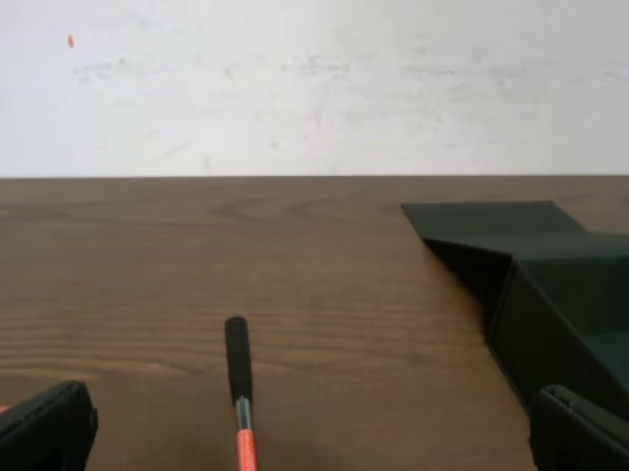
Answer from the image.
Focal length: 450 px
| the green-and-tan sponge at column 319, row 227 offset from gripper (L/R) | can't see any green-and-tan sponge |
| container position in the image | column 615, row 297 |
